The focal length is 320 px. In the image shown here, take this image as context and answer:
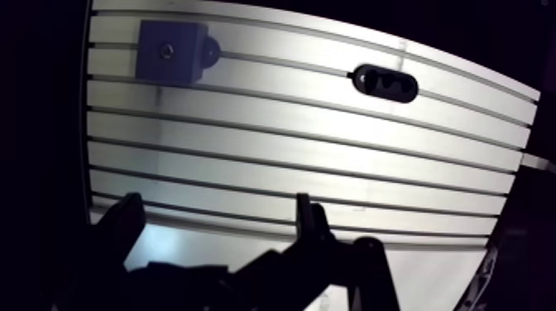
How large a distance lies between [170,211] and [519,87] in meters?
0.66

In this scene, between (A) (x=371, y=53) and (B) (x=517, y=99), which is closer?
(A) (x=371, y=53)

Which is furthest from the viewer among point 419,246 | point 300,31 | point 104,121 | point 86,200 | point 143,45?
point 419,246

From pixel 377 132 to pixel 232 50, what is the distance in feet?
0.81

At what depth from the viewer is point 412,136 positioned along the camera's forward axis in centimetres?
47.0

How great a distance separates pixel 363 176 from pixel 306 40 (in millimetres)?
230

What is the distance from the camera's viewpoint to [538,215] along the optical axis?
61.84 inches

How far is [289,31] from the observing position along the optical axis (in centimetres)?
41.0

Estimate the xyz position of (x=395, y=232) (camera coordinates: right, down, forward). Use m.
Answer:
(0.221, 0.126, 0.540)

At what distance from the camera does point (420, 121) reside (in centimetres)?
46.1

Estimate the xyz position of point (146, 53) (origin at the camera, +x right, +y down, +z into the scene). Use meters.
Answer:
(-0.154, -0.133, 0.344)

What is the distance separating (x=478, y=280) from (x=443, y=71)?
1.601 feet

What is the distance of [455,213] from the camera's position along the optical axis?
533 mm

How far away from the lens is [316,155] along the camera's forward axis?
47.6 centimetres

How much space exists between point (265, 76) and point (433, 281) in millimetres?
530

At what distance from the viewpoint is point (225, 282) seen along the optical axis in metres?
0.09

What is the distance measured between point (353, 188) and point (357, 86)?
165 millimetres

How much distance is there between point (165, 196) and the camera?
0.49 meters

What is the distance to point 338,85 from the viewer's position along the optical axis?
438 mm

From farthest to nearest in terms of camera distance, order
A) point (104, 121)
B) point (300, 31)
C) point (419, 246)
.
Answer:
point (419, 246)
point (104, 121)
point (300, 31)

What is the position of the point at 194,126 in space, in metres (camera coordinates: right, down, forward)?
(-0.118, -0.055, 0.452)

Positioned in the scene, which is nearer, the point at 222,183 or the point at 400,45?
the point at 400,45

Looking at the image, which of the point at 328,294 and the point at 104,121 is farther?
the point at 328,294
